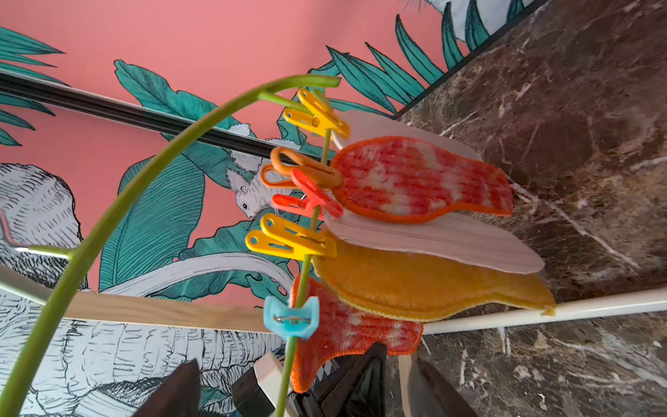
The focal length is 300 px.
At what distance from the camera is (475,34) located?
45.6 cm

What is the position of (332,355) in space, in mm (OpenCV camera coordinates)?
(-2, 118, 257)

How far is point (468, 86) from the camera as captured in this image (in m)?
0.444

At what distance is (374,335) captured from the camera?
11.86 inches

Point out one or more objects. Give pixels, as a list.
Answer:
- blue peg (290,312)

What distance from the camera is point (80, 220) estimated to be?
589mm

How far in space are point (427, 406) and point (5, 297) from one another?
80.5 centimetres

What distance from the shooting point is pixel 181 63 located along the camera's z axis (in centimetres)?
53.7

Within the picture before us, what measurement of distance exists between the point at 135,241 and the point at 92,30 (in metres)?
0.398

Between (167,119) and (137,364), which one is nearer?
(137,364)

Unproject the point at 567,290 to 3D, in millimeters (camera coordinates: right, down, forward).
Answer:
(211, 69, 295)

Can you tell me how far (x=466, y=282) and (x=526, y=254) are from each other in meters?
0.073

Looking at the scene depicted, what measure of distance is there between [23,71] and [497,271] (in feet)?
3.008

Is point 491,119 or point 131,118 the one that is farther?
point 131,118

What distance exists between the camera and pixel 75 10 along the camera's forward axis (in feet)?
1.438

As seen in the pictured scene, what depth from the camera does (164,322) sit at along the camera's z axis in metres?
0.317

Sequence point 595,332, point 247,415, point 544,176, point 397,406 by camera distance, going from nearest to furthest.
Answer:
point 247,415
point 595,332
point 544,176
point 397,406

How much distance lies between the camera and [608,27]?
1.000 feet
